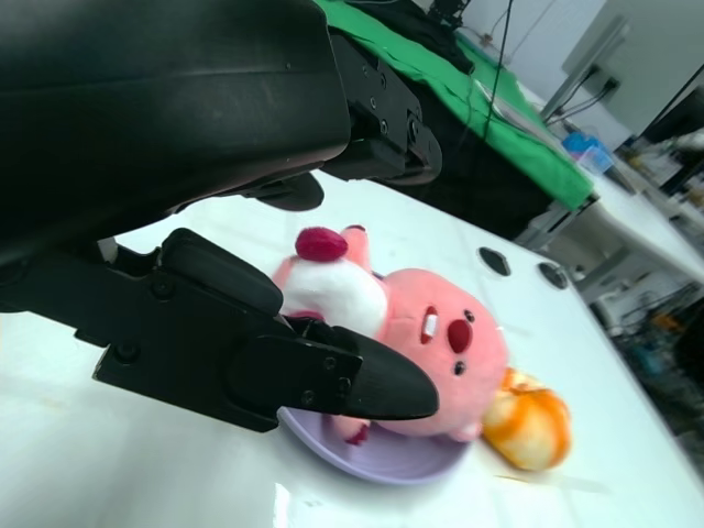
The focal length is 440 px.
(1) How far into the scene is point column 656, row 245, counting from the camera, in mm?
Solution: 1139 mm.
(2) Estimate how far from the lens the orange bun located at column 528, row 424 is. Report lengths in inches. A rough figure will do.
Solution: 15 in from the camera.
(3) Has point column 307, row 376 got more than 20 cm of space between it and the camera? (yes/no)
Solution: No
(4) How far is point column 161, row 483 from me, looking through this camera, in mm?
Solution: Depth: 233 mm.
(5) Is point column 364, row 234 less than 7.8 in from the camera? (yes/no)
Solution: No
